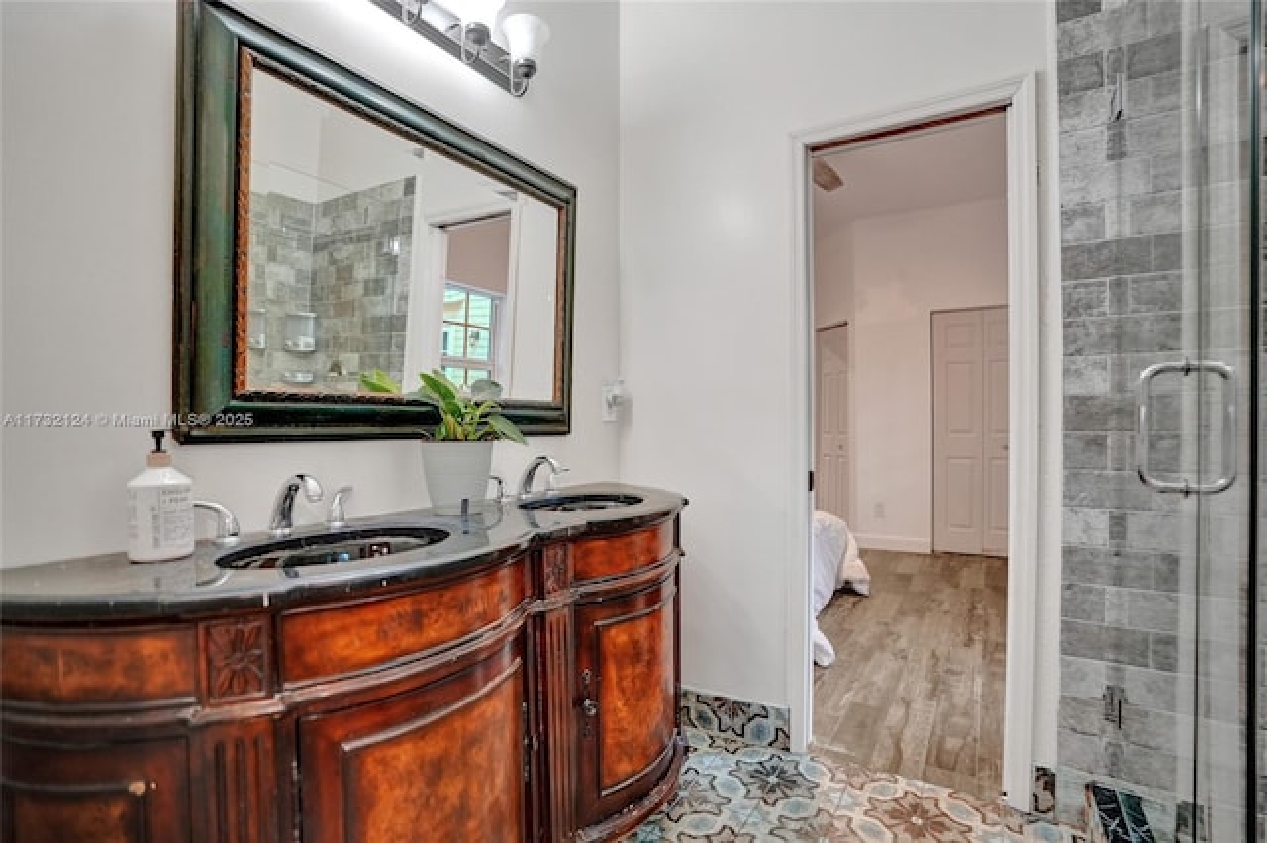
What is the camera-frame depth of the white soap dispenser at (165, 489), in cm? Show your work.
Edge pixels: (160, 430), (160, 561)
Actual size across the line of sight ≈ 23.0 cm
Size in pixels = 561 − 430 = 131 px
Focal length ≈ 620 px
Depth = focal length × actual size ÷ size in pixels = 620 × 23.0 ÷ 131 = 108.9 cm
